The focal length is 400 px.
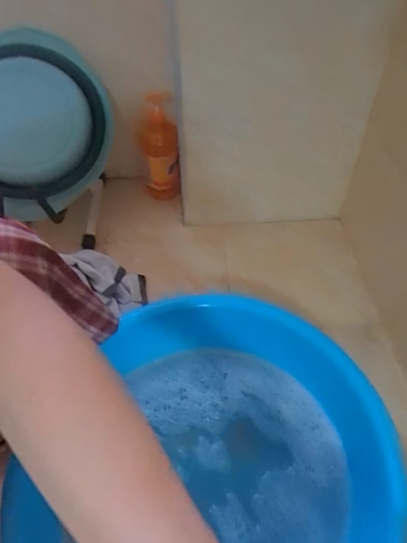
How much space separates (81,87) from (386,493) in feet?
3.09

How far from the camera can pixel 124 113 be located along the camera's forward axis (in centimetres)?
101.3

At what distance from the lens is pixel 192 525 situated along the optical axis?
0.686ft

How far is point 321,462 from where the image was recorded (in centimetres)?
58.8

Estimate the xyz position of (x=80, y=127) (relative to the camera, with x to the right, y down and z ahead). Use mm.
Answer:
(-284, -333, 912)

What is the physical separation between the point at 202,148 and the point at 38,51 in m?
0.43

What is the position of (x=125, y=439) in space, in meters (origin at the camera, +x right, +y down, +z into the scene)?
(-0.043, 0.093, 0.218)

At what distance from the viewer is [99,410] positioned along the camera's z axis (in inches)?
8.69

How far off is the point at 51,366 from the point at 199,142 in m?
0.80

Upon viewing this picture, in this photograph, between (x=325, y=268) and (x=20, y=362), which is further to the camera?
(x=325, y=268)

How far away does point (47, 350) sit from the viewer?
223mm

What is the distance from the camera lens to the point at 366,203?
1052mm

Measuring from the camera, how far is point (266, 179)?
3.259 ft

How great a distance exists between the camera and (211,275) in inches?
38.20

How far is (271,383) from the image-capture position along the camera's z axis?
66.6 centimetres

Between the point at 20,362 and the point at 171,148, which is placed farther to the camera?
the point at 171,148

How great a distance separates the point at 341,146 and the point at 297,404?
618 millimetres

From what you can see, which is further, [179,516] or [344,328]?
[344,328]

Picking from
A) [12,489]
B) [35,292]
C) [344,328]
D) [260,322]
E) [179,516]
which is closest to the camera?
[179,516]

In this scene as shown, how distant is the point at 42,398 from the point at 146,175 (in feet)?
3.12

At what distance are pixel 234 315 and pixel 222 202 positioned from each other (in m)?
0.43

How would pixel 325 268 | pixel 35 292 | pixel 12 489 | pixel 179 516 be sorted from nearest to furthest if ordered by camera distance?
pixel 179 516, pixel 35 292, pixel 12 489, pixel 325 268

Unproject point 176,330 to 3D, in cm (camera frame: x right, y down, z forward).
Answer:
(-4.7, 10.4, 69.6)
